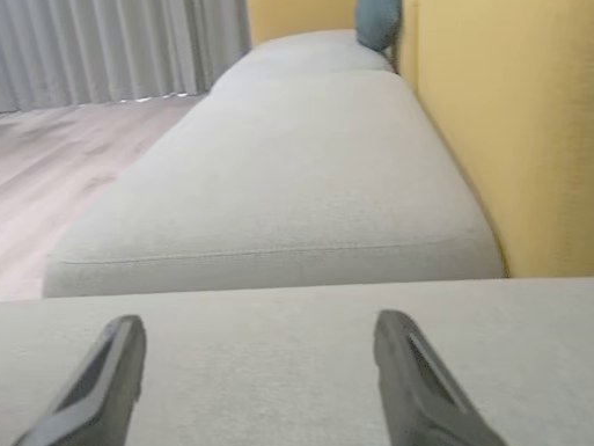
### Could you check which is nearer to the camera, pixel 200,183 or pixel 206,380?
a) pixel 200,183
b) pixel 206,380
b

### At what distance from the camera does pixel 199,46 appear?
a) 5347 mm
b) 7604 mm
c) 3760 mm
d) 10813 mm
c

### If you stretched a string from pixel 93,166 straight to pixel 199,46, how long would it be?
a) 2883 mm
b) 1646 mm
c) 940 mm
b

### Quick check: how far is pixel 200,183 from pixel 365,394?
a) 518 mm
b) 1084 mm
a

### how far is it pixel 438,61 to pixel 506,199
a) 581 mm
b) 312 mm
a

